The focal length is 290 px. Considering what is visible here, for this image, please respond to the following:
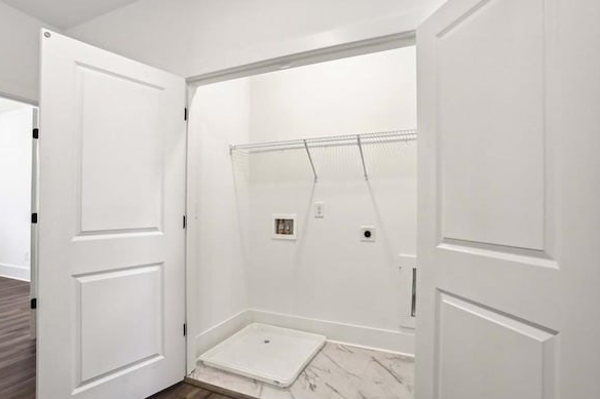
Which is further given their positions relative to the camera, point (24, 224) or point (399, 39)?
point (24, 224)

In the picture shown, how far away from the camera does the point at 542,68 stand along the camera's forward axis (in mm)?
819

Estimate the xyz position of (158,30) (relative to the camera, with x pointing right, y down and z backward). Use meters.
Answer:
(-0.98, -1.17, -2.03)

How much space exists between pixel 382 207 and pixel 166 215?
162 cm

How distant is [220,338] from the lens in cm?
245

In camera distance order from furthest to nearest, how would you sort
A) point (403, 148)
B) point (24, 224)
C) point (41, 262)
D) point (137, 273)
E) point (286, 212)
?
point (24, 224) → point (286, 212) → point (403, 148) → point (137, 273) → point (41, 262)

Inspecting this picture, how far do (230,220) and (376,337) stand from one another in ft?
5.31

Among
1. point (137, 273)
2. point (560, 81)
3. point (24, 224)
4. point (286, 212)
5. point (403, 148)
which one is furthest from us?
point (24, 224)

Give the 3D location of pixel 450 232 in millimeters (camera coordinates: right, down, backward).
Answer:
(587, 128, -1110)

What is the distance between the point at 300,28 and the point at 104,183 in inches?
53.4

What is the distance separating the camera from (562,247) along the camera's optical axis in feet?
2.50

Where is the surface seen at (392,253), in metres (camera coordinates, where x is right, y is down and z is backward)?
(0.76, 0.45, -2.34)

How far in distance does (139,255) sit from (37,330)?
0.52m

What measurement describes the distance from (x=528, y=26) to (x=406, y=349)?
2.23 m

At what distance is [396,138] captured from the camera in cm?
232

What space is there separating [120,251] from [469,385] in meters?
1.76

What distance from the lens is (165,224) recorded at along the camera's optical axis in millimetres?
1815

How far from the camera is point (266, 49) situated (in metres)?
1.66

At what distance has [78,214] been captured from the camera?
1.49m

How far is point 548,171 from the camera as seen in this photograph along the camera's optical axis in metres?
0.81

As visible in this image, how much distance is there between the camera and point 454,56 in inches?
43.2
